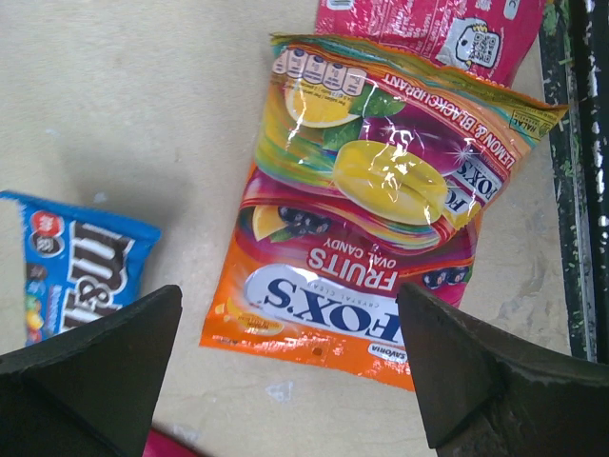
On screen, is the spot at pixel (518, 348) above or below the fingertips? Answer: below
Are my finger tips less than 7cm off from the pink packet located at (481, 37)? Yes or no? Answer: no
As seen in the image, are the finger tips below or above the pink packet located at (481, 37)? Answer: below
